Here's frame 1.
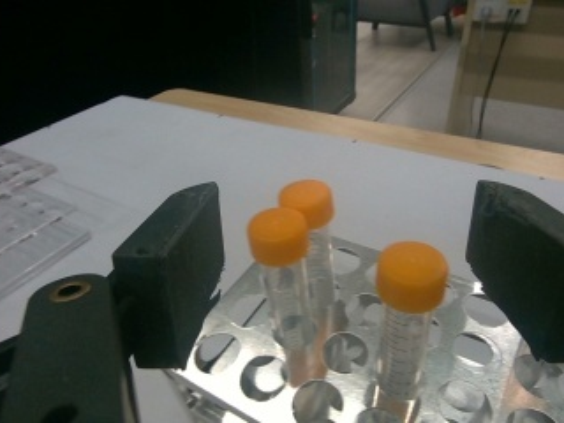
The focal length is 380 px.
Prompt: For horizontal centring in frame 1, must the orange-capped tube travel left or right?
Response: Left.

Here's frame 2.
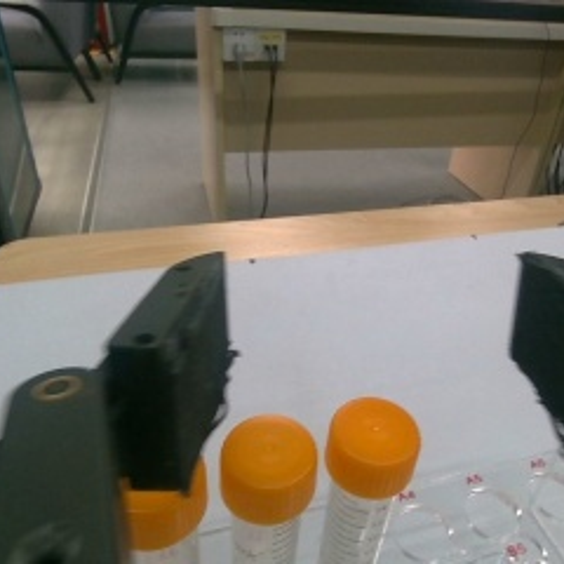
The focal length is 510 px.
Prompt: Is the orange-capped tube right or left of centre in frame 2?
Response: Right.

